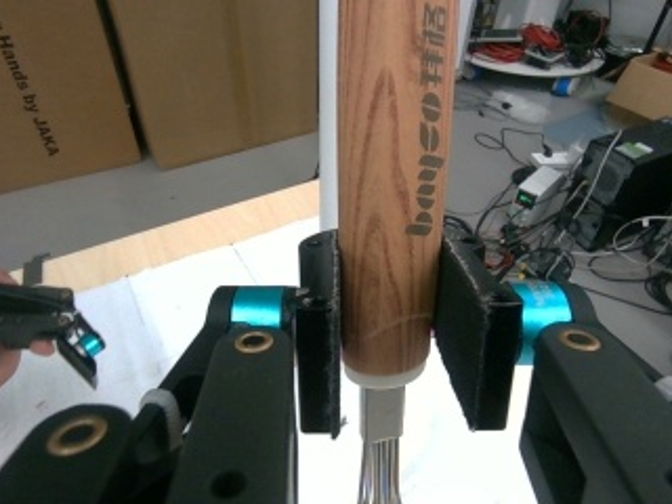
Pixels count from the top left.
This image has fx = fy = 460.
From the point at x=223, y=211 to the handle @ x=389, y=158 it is 23.3 in.
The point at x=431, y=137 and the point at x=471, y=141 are 83.8 in apart.
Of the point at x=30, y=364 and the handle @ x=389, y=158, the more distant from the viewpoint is the point at x=30, y=364.
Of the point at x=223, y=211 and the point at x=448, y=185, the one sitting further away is the point at x=448, y=185.
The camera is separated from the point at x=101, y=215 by 64.4 in.
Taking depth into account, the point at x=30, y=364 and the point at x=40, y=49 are 56.9 in apart.
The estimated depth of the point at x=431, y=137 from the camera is 3.3 in.
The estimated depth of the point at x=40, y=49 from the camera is 58.0 in.
